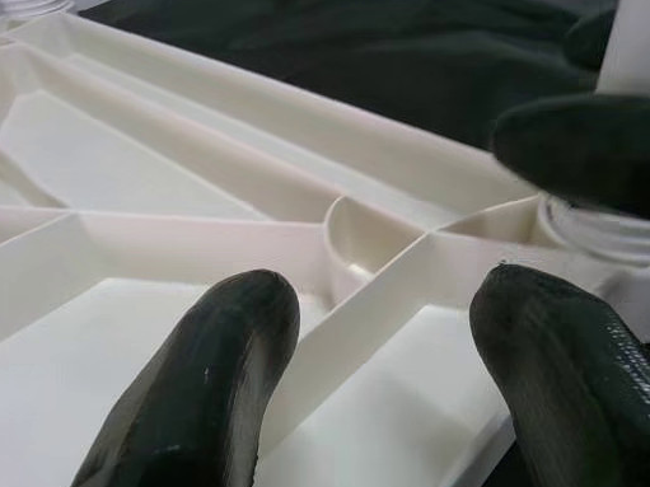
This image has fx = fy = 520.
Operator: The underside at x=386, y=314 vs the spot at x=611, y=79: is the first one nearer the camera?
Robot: no
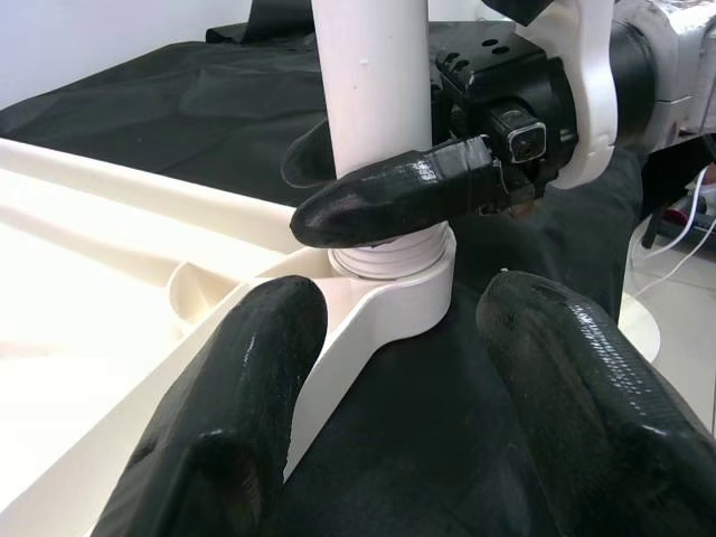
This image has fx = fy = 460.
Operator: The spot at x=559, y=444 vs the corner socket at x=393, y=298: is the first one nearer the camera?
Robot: yes
